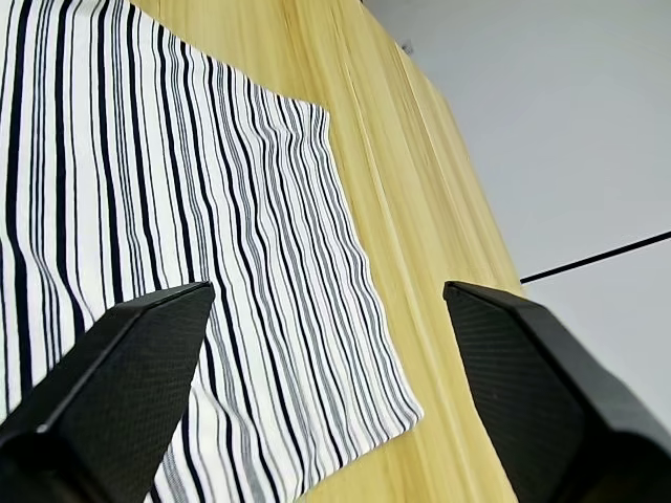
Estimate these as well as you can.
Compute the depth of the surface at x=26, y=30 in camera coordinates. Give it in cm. 15.6 centimeters.
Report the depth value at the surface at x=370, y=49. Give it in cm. 57.8 centimeters.
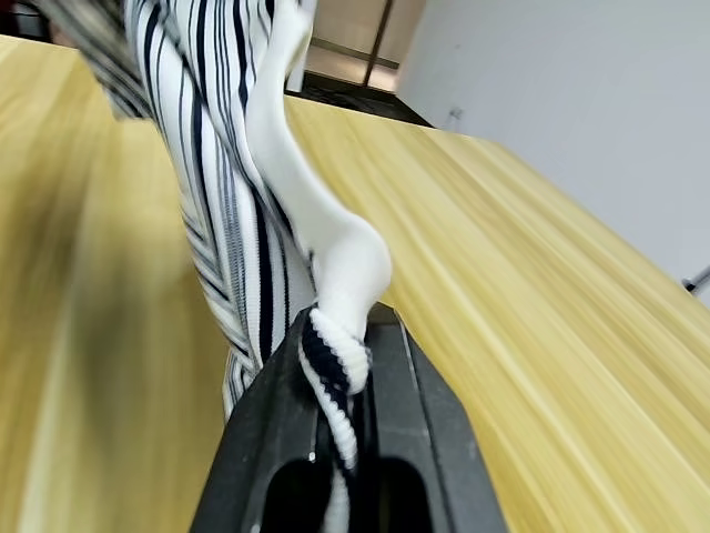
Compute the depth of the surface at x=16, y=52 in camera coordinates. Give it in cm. 49.6 centimeters.
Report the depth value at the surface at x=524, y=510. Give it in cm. 24.3 centimeters.
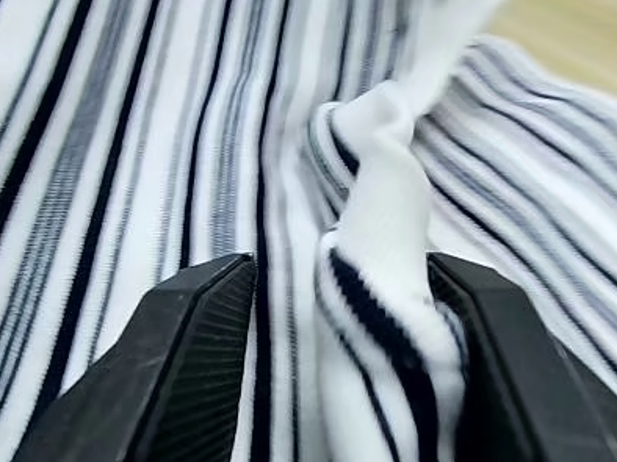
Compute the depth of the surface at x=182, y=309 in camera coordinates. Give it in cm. 7.0 centimeters.
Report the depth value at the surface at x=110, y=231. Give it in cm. 11.5 centimeters.
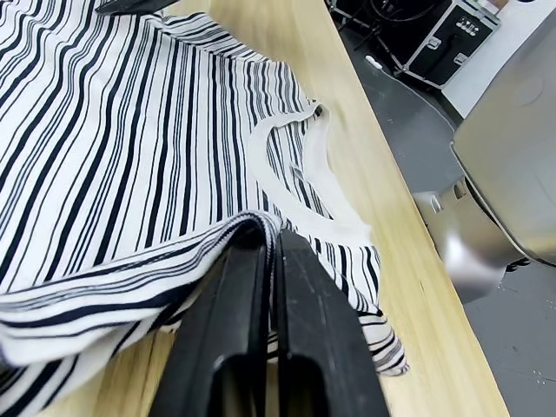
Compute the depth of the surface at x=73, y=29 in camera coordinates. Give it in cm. 20.5 centimeters.
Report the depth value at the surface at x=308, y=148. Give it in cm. 23.8 centimeters.
